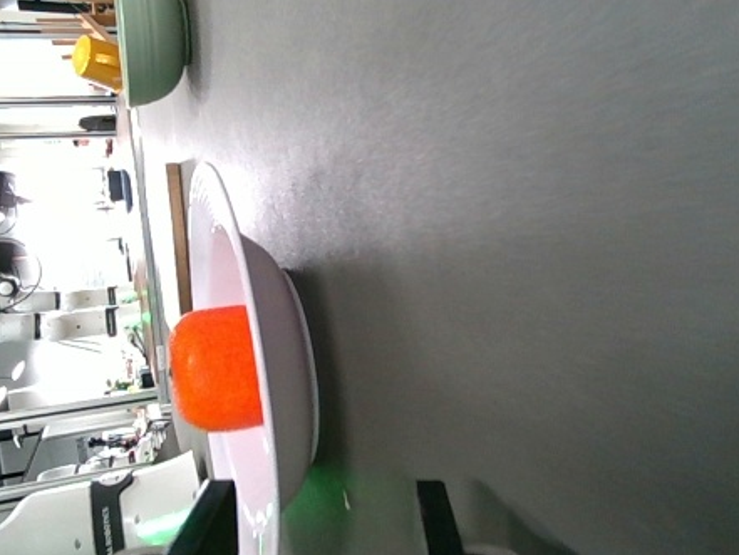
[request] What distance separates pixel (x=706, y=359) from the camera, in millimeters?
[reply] 99 mm
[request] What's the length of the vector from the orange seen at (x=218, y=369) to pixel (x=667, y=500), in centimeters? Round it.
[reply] 22 cm
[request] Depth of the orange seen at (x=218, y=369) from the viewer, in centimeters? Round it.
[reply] 30 cm
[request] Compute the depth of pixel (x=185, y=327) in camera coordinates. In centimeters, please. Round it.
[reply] 31 cm
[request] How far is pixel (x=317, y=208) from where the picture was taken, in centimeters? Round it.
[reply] 27 cm
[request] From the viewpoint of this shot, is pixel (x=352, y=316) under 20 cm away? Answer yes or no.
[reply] no
